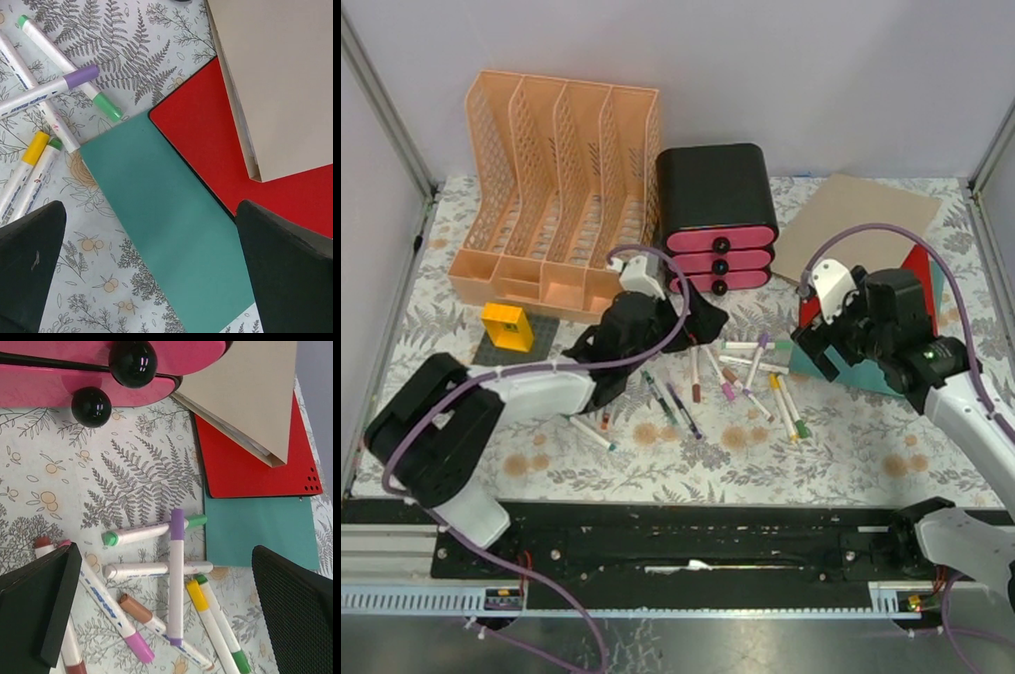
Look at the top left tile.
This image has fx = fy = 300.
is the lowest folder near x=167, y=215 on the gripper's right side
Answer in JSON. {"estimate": true}
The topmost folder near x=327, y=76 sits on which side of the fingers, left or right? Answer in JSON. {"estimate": "right"}
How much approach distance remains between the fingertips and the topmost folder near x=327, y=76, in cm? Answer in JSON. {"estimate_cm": 20.7}
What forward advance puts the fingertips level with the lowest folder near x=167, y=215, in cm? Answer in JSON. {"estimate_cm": 7.8}
